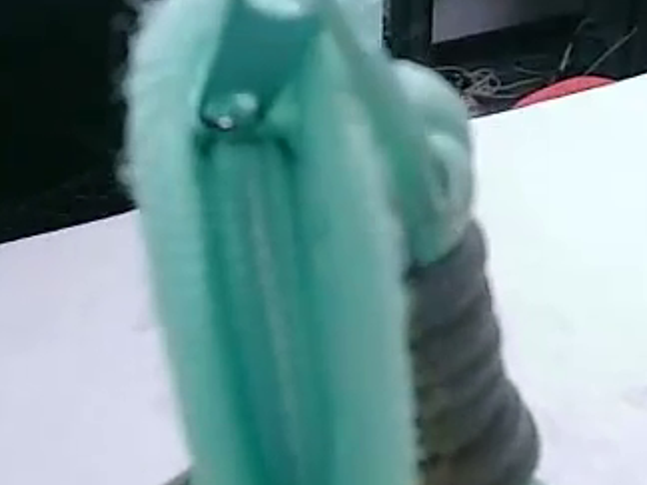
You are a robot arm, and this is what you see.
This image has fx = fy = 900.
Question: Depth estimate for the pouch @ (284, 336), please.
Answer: Approx. 4.8in

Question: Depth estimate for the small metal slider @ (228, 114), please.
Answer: Approx. 4.9in

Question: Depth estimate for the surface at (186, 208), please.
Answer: Approx. 4.8in

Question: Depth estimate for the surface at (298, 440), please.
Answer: Approx. 4.8in

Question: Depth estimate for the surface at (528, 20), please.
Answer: Approx. 92.5in

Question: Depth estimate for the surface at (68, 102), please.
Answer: Approx. 25.9in

